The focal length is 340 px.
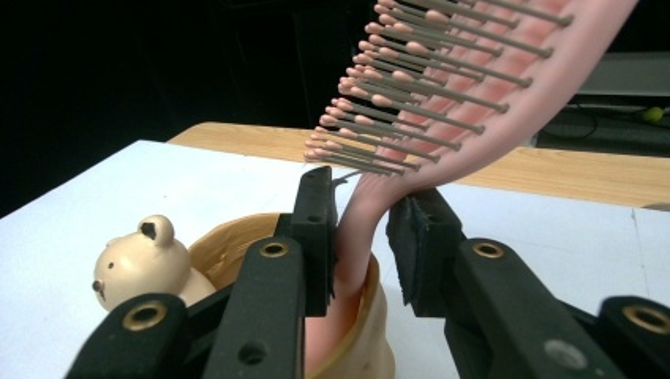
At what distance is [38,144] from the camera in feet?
2.819

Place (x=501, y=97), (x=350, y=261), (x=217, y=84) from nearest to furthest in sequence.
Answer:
(x=501, y=97), (x=350, y=261), (x=217, y=84)

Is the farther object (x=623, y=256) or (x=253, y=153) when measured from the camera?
(x=253, y=153)

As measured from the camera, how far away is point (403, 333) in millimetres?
167

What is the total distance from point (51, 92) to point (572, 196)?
1.124 meters

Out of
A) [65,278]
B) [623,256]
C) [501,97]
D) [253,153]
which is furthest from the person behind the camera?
[253,153]

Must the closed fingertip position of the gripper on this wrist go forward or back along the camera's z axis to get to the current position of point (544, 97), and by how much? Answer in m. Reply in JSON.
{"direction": "back", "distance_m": 0.051}

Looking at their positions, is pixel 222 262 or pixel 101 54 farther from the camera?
pixel 101 54

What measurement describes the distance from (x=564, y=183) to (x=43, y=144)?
110.6 cm

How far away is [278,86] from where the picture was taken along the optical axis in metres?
1.347

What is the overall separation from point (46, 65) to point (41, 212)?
0.755 metres

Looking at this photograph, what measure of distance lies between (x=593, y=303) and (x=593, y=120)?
1.832 m

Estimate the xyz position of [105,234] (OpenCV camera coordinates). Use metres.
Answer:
(-0.192, 0.038, 0.286)

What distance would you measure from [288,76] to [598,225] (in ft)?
4.216

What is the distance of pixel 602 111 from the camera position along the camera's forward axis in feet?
5.228

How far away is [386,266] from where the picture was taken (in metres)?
0.203

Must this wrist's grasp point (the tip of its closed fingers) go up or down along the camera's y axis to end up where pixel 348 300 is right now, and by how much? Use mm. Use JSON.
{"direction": "down", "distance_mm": 23}

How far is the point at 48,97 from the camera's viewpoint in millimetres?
867

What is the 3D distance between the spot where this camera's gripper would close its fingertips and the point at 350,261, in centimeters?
2.6

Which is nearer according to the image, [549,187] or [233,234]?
[233,234]

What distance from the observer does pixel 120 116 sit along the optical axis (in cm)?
104.7

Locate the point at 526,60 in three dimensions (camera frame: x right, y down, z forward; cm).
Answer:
(3.5, -2.4, 6.3)

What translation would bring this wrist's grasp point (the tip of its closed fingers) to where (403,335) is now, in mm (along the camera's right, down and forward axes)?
(25, 65, 54)

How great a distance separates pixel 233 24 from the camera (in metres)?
1.184

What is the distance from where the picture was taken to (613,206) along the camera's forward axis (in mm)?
209

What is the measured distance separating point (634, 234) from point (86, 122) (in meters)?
1.175

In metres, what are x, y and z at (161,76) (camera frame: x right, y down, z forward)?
(-0.582, -0.380, 1.153)
